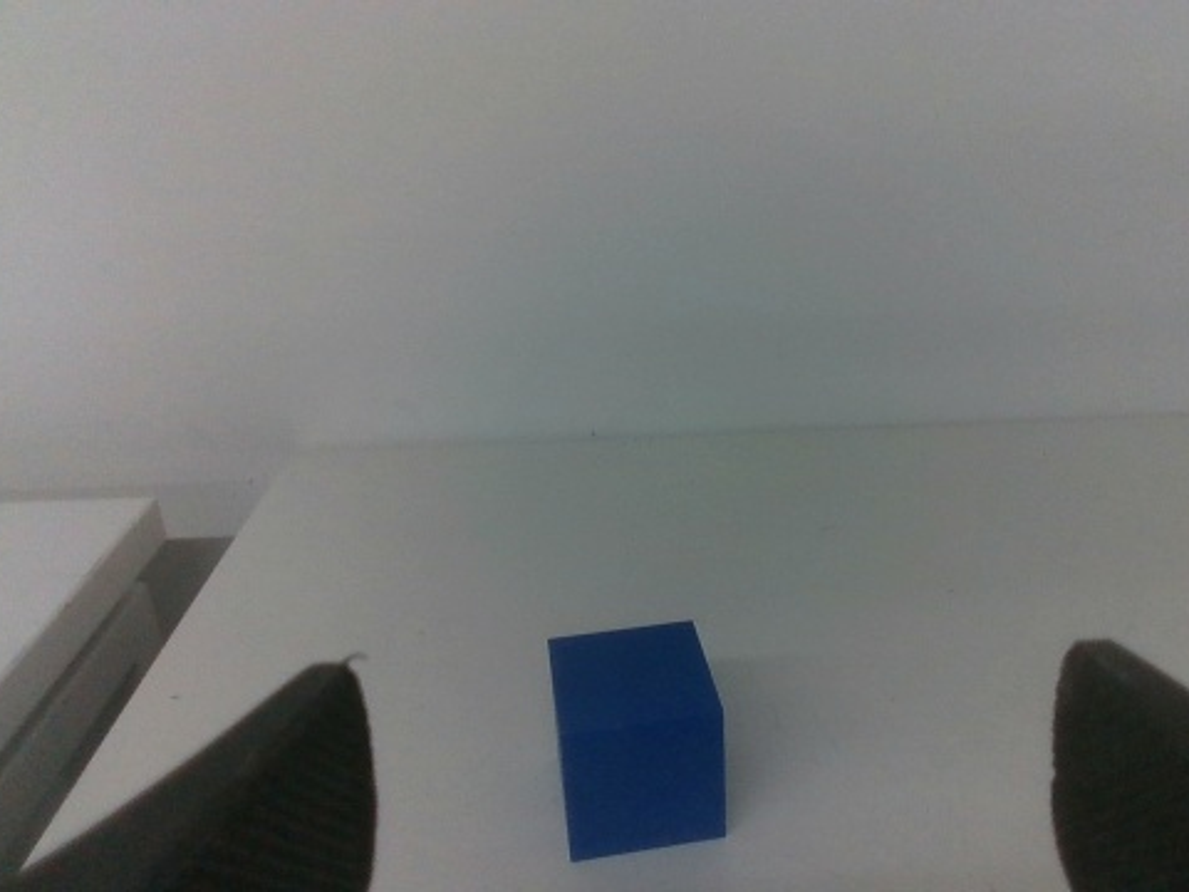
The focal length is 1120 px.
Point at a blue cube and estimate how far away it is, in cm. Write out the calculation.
Pixel: (640, 734)
Edge pixels: (558, 749), (721, 731)
Apparent size = sqrt((721 - 558)^2 + (749 - 731)^2) = 164 px
Physical size: about 4.8 cm
Depth = focal length * physical size / apparent size = 1120 * 4.8 / 164 = 32.8 cm
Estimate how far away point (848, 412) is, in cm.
63.5
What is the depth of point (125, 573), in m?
0.552
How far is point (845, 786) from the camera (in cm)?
37.8
